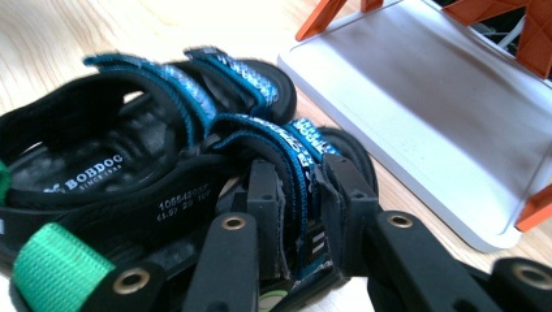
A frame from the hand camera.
Checking: how far is the strap at <300, 161> from my camera right now? Measure in cm. Write numbers in words. Answer: Ten centimetres.
Is pixel <185, 82> nearer the camera than pixel <518, 261> is? (Y/N) Answer: N.
Estimate the camera's range to pixel <408, 111>. Measure in cm. Write numbers in words. Answer: Twenty-five centimetres.
Along the viewing direction, how far away is pixel <315, 167>? Measure in cm. Write numbers in words. Answer: Ten centimetres.
Tell me the distance from the viewpoint to pixel <233, 124>. Measure in cm. Write numbers in words. Answer: Thirteen centimetres.
What is the distance between the camera and pixel <16, 35>? Measure in cm. Write numbers in words. Answer: Twenty-two centimetres.
camera to pixel <241, 96> distance pls
Measure in cm. Write numbers in words. Answer: Sixteen centimetres.
Please determine how far apart pixel <233, 124> and the strap at <300, 161> are. Measure in cm. Write numbers in words. Answer: Four centimetres.
